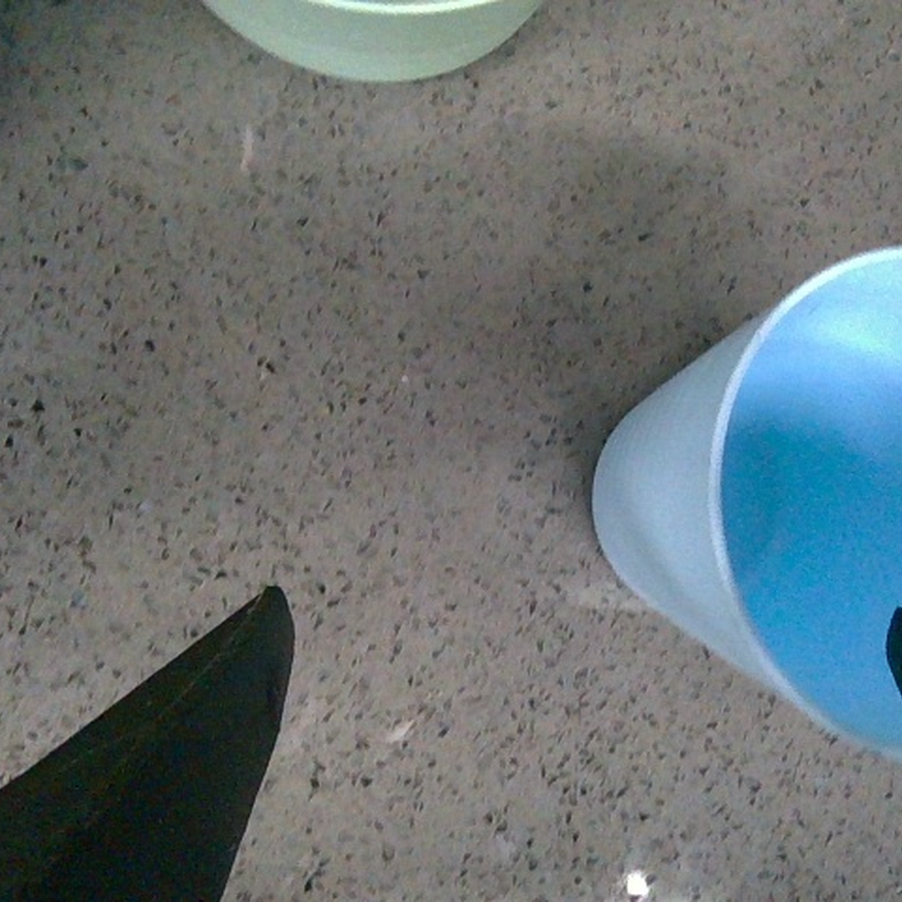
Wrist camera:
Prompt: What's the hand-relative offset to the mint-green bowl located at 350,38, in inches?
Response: left: 1.7in, then up: 2.7in, then forward: 3.9in

